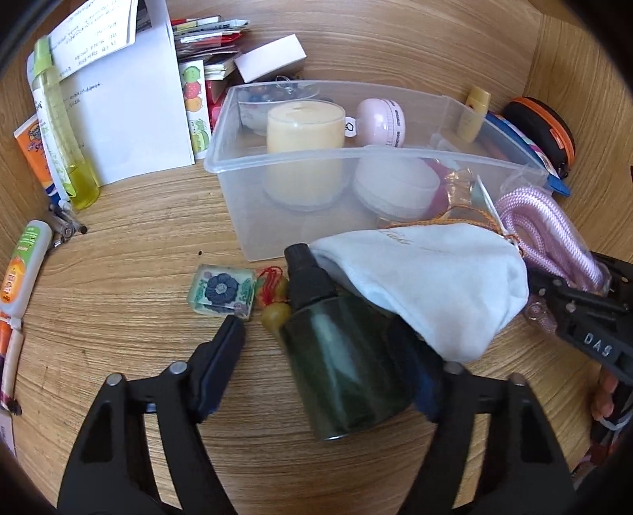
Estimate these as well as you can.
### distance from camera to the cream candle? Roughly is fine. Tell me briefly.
Roughly 5 in.

